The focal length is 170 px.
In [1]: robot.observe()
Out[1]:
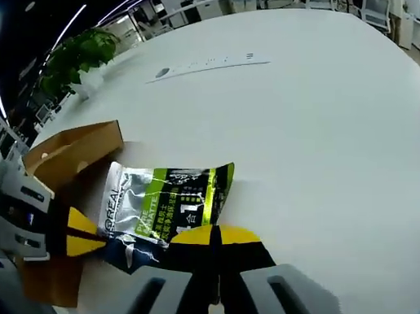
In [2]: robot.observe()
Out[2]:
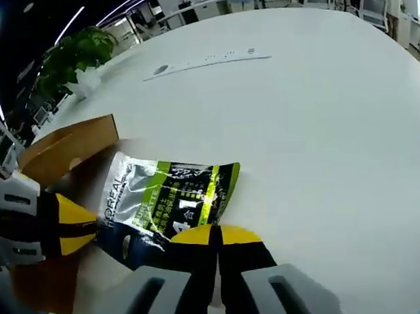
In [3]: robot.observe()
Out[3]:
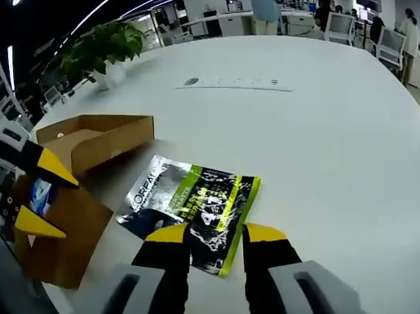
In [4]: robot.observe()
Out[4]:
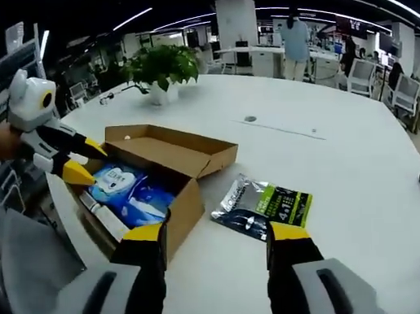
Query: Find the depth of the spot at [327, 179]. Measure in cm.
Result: 30.6 centimeters.
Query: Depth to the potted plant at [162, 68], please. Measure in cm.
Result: 62.6 centimeters.
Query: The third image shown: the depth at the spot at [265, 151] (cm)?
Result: 22.4 centimeters.
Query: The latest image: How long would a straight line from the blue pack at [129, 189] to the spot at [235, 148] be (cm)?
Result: 23.0 centimeters.
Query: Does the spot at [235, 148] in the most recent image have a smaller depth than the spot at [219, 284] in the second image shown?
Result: No.
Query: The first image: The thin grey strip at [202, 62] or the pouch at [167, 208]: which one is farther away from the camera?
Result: The thin grey strip.
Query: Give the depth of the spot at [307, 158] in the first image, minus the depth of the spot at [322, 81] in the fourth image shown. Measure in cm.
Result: -206.6 centimeters.
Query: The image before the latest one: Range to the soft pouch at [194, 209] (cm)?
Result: 19.1 centimeters.
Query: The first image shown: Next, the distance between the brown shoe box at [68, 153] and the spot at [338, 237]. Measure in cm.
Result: 28.3 centimeters.
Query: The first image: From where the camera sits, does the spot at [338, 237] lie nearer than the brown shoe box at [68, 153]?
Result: Yes.
